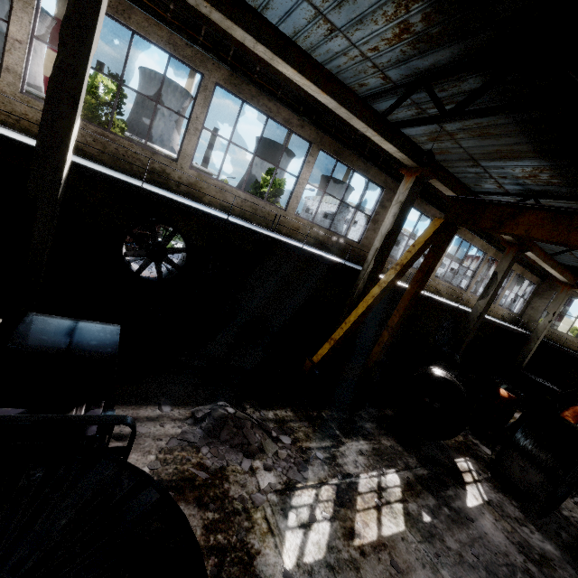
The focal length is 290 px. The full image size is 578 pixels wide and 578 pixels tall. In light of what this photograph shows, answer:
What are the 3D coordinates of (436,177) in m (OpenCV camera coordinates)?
(4.68, -3.54, 9.16)

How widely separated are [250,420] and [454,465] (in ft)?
21.2

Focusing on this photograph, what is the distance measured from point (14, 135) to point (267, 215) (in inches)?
272

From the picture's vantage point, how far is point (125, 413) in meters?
5.65

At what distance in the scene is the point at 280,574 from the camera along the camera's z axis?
409 cm

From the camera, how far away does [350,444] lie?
294 inches

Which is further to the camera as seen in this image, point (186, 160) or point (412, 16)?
point (186, 160)

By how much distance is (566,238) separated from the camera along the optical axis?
6.17 meters

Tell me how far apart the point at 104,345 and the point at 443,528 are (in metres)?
7.44

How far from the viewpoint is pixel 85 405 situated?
392cm

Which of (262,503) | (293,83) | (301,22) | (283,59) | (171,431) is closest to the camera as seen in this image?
(262,503)

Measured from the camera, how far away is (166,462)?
16.4 feet

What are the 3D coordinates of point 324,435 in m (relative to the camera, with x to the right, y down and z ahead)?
(0.91, 3.76, 7.40)

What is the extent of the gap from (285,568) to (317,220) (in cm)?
5008

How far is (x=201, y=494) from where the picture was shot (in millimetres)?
4734

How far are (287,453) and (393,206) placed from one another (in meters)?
8.11

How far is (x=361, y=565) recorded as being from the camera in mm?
4660

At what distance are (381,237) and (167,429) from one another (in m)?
8.33

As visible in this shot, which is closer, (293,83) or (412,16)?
(412,16)

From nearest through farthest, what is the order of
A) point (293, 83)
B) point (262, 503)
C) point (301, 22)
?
point (262, 503)
point (301, 22)
point (293, 83)

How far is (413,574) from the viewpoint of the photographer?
4.86 metres

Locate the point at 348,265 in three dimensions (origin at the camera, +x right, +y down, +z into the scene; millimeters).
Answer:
(2077, -809, 10148)

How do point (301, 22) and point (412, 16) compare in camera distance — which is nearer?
point (412, 16)
